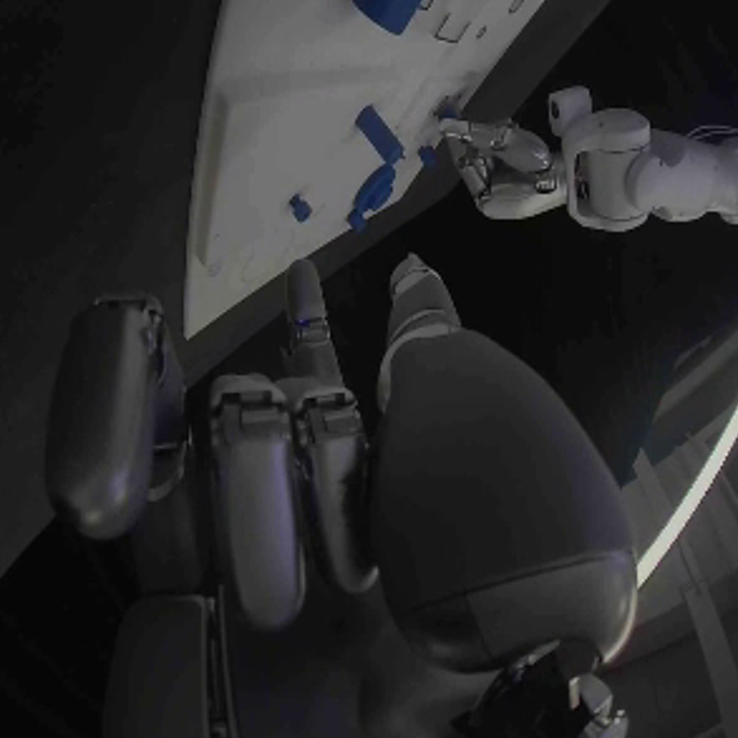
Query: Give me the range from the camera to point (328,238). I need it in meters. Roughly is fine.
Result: 0.42 m
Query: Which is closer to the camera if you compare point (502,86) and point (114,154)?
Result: Point (114,154)
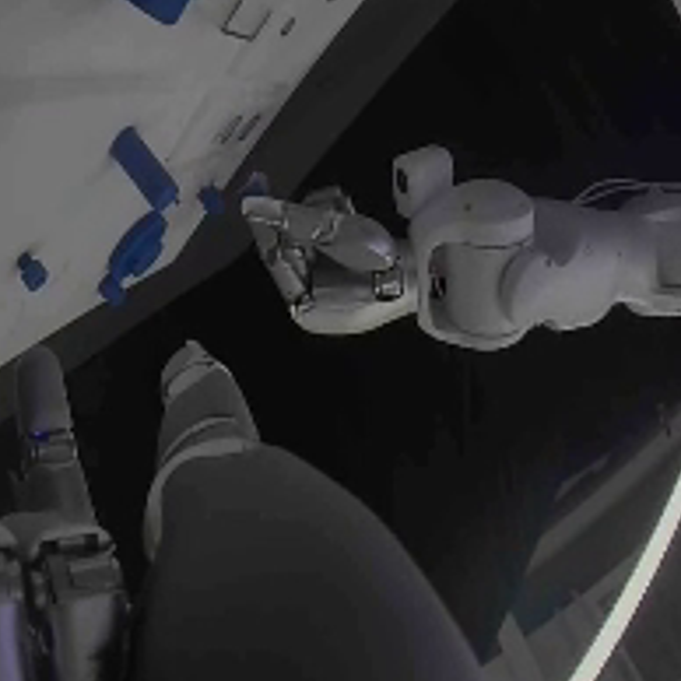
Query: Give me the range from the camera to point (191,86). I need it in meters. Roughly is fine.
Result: 0.27 m
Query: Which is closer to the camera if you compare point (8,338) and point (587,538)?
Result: Point (8,338)
